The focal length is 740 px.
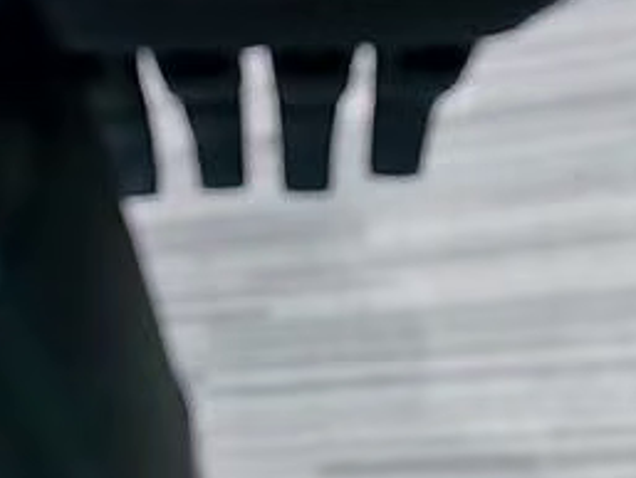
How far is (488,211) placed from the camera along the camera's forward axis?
0.630m

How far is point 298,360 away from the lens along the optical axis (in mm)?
634

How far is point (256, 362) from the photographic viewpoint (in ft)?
2.106

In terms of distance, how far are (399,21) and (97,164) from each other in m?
0.036

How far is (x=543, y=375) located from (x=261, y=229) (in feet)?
0.871

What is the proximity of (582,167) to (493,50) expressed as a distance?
133mm

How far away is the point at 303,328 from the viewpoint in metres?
0.639

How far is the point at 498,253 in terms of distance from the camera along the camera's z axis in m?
0.619

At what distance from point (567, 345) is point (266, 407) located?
24.7 centimetres

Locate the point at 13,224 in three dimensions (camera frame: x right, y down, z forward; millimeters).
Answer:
(-29, -2, 71)

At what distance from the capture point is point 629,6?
64.9cm

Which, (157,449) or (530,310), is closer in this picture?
(157,449)

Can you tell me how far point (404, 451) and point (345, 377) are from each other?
0.073m

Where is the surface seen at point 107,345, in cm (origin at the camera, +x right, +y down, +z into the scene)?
(-2.4, 1.2, 8.4)

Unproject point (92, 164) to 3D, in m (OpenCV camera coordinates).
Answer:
(-0.025, -0.008, 0.080)

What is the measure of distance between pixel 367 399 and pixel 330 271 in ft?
0.365

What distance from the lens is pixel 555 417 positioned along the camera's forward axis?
579 millimetres

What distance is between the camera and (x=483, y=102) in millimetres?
657

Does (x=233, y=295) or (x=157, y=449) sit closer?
(x=157, y=449)

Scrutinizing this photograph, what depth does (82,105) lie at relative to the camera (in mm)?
79
